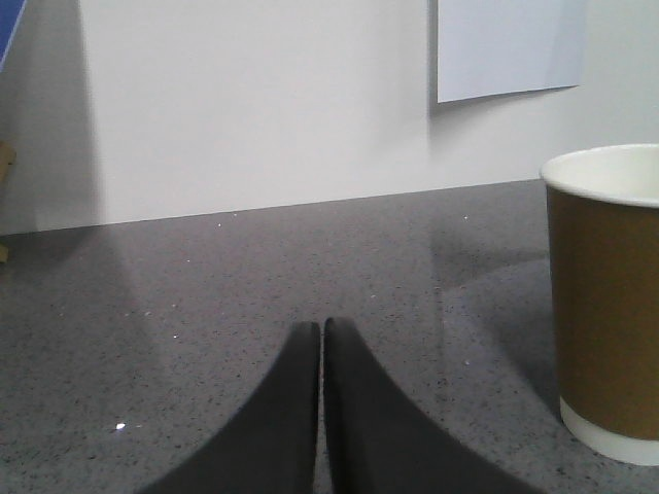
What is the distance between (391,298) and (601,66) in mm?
442

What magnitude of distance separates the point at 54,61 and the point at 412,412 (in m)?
0.634

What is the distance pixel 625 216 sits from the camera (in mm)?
190

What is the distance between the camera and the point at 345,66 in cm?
60.0

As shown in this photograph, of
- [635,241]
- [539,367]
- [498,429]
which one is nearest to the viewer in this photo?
[635,241]

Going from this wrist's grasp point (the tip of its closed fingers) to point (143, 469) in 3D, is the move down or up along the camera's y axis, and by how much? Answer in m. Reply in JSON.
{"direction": "down", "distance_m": 0.086}

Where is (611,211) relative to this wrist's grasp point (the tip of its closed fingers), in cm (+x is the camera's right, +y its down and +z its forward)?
(10.9, -3.3, 7.3)

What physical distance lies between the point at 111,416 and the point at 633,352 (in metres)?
0.254

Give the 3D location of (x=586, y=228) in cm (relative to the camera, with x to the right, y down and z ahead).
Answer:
(10.6, 0.3, 20.4)

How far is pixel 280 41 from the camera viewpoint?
589 millimetres

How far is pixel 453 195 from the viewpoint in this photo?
1.925 ft

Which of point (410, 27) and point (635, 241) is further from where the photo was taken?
point (410, 27)

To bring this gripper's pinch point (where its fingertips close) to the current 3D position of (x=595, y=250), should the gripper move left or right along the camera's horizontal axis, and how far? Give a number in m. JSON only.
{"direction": "right", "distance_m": 0.109}

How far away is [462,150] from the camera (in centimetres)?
63.6

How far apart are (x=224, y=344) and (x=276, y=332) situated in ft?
0.112

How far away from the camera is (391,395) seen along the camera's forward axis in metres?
0.084

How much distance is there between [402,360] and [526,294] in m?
0.118

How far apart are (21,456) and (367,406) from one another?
0.815ft

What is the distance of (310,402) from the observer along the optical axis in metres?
0.082

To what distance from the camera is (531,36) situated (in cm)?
57.8

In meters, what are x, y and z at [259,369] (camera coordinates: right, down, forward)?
(-0.035, 0.089, 0.304)

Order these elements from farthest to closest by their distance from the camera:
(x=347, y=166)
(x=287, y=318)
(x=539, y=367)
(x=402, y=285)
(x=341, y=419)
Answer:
1. (x=347, y=166)
2. (x=402, y=285)
3. (x=287, y=318)
4. (x=539, y=367)
5. (x=341, y=419)

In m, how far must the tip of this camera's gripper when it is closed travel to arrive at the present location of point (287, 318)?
0.241

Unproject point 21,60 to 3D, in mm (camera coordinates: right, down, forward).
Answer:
(-339, -182, 585)

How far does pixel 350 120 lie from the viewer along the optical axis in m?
0.619

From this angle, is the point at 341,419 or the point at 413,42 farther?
the point at 413,42
